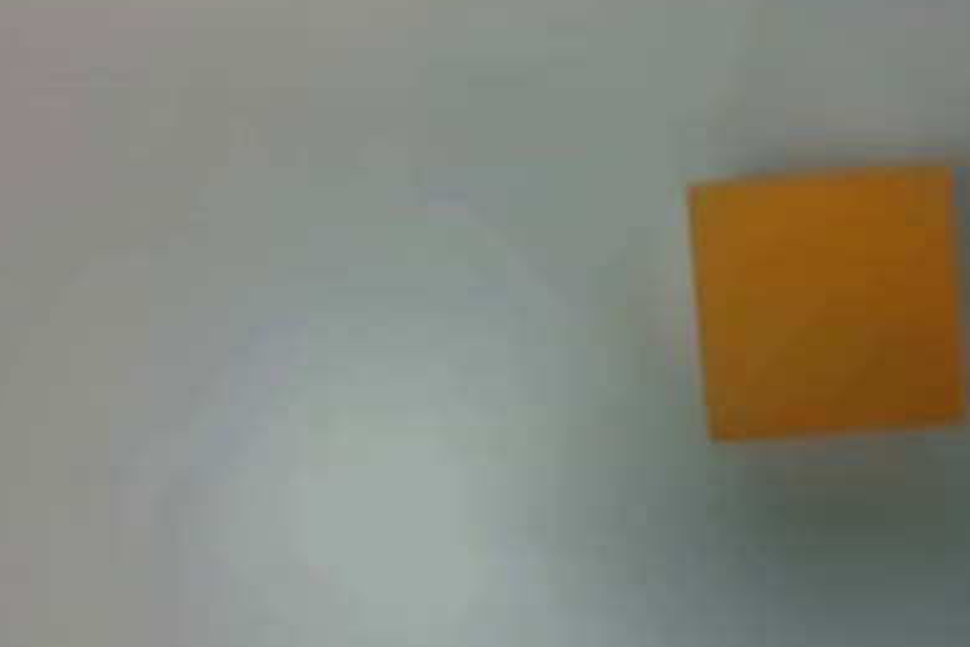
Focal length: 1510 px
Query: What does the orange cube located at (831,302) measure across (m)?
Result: 0.042 m
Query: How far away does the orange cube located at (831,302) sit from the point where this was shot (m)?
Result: 0.237 m
